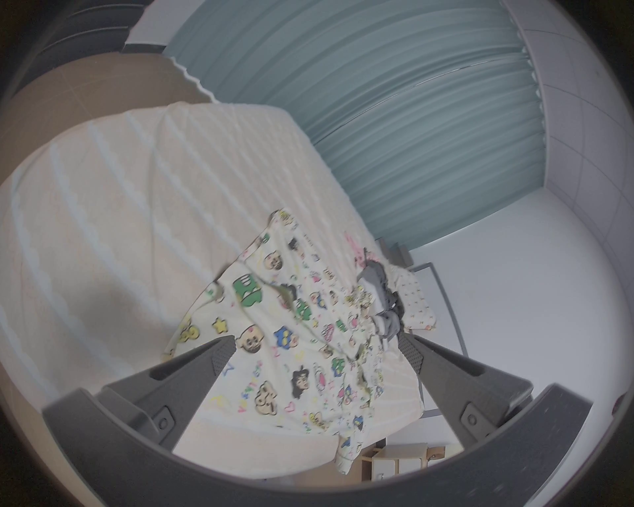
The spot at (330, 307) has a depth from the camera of 44.6 cm.
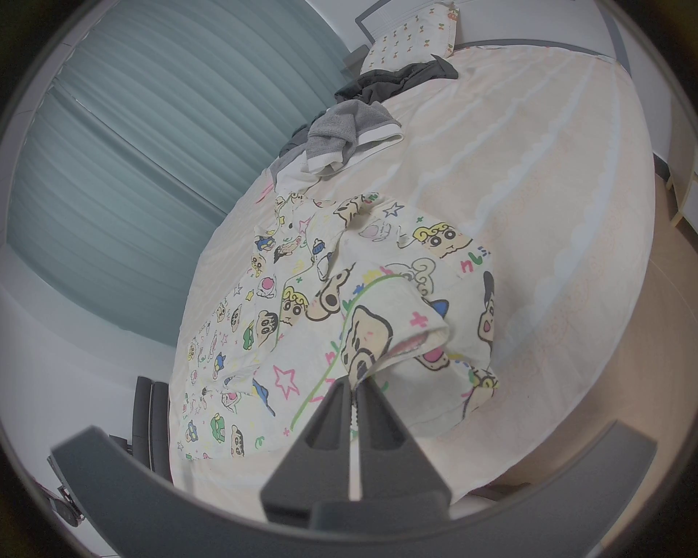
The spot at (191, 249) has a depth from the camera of 130.0 cm.
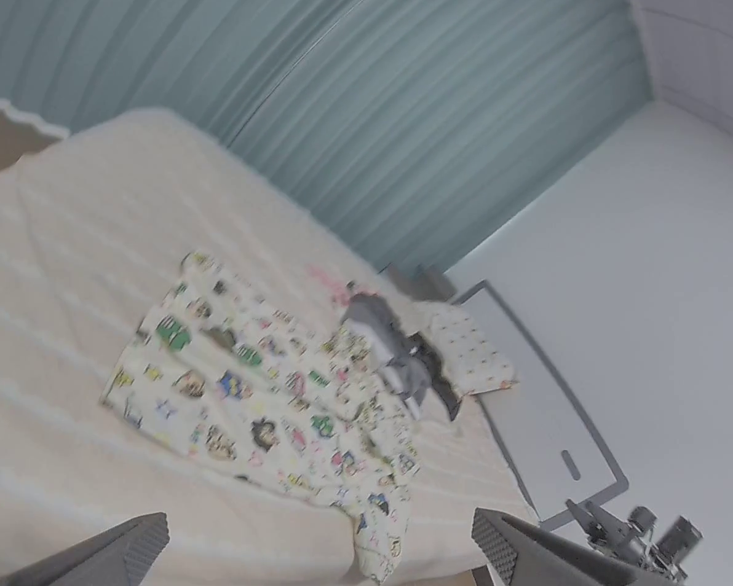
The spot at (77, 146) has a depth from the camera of 51.1 cm.
